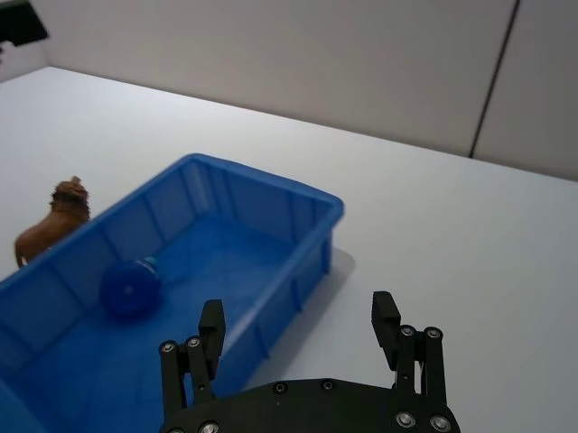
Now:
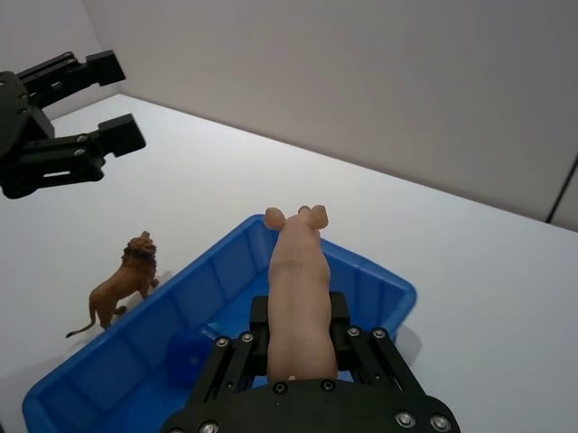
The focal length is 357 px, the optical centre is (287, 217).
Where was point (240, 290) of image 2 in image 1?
[179, 231]
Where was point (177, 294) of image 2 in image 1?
[109, 229]
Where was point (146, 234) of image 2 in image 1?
[76, 179]
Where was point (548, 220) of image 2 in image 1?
[470, 155]
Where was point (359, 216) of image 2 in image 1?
[297, 162]
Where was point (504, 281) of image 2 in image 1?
[429, 206]
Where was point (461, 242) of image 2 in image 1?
[392, 177]
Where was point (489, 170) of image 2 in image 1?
[415, 112]
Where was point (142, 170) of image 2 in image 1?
[74, 135]
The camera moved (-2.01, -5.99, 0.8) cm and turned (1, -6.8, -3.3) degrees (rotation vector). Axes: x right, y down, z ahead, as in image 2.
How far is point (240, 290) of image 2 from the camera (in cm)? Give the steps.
Match in image 1: (179, 231)
Lens distortion: small
Without the rotation = (179, 231) rotated by (-1, 6.8, 3.3) degrees = (223, 232)
Parallax in y = 232 - 290 = -58 px
Pixels from centre = 232 - 217 = 15 px
Depth = (focal length · move down - pixels from centre · move ahead) / parallax = (357 · (-5.99) - 15 · 0.8) / (-58) = (-2138.43 - 12) / (-58) = -2150.43 / (-58) = 37.1 cm
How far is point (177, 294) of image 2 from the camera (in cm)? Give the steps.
Match in image 1: (109, 229)
Lens distortion: small
Without the rotation = (109, 229) rotated by (-1, 6.8, 3.3) degrees = (159, 226)
Parallax in y = 226 - 294 = -68 px
Pixels from centre = 226 - 217 = 9 px
Depth = (focal length · move down - pixels from centre · move ahead) / parallax = (357 · (-5.99) - 9 · 0.8) / (-68) = (-2138.43 - 7.2) / (-68) = -2145.63 / (-68) = 31.6 cm
